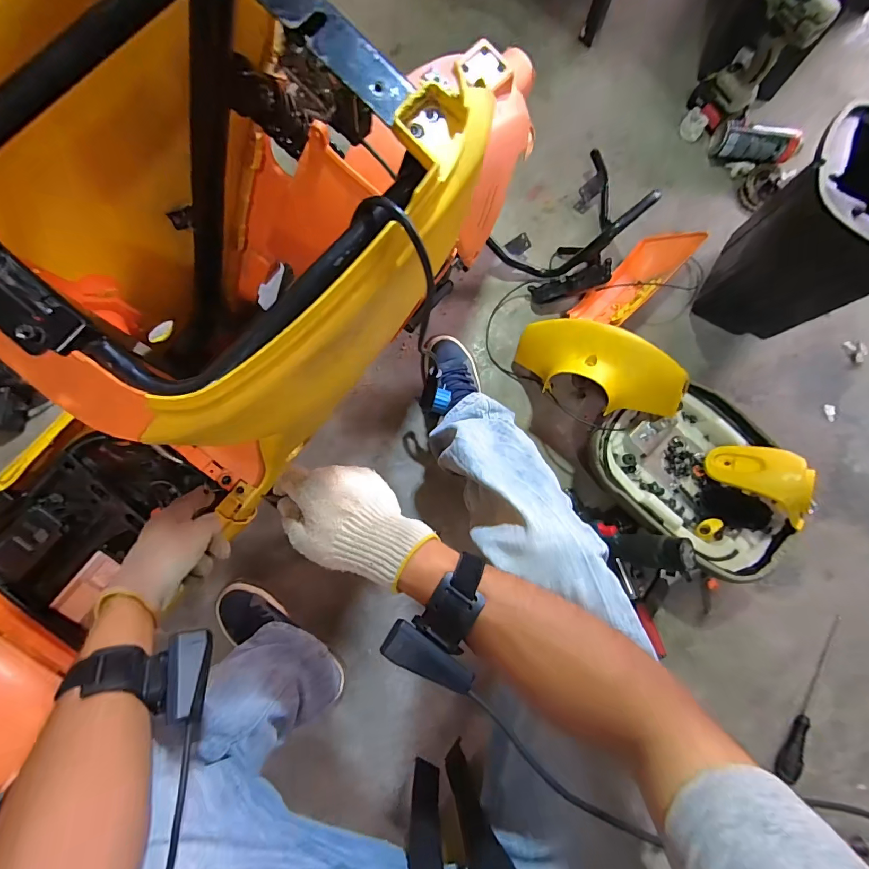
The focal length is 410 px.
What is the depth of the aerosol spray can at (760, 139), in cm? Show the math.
Opposite edges: (709, 142), (802, 142)
Real size: about 20.4 cm
Size in the image = 802 - 709 = 93 px
Distance from the camera = focal length * real size / size in the image = 410 * 20.4 / 93 = 89.9 cm
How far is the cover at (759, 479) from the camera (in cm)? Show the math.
Opposite edges: (712, 449), (812, 510)
Real size: about 20.3 cm
Size in the image = sqrt((812 - 712)^2 + (510 - 449)^2) = 117 px
Distance from the camera = focal length * real size / size in the image = 410 * 20.3 / 117 = 71.1 cm
